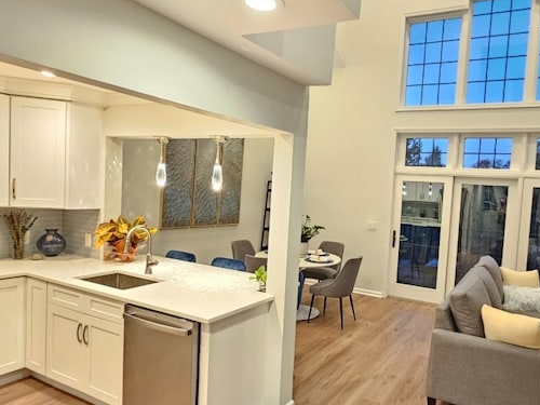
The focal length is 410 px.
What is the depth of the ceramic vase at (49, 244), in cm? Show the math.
Endpoints: (35, 243), (66, 243)
Physical span ≈ 27.5 cm
Span in pixels = 66 - 35 = 31 px
Distance from the camera = focal length * physical span / span in pixels = 410 * 27.5 / 31 = 363.7 cm
